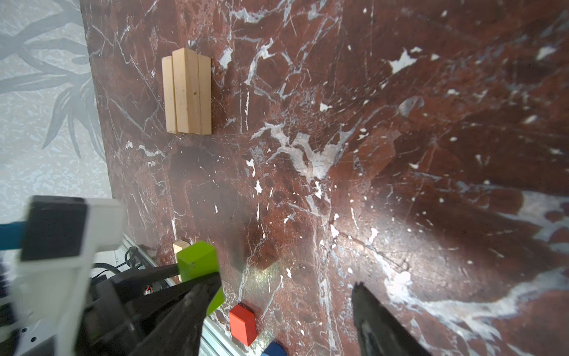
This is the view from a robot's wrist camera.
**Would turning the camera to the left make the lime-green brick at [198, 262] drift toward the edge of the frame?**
no

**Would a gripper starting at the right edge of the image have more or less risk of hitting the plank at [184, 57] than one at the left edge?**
less

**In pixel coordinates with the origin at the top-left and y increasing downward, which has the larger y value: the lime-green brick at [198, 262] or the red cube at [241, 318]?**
the red cube

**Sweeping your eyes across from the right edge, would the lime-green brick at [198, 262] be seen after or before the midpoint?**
after

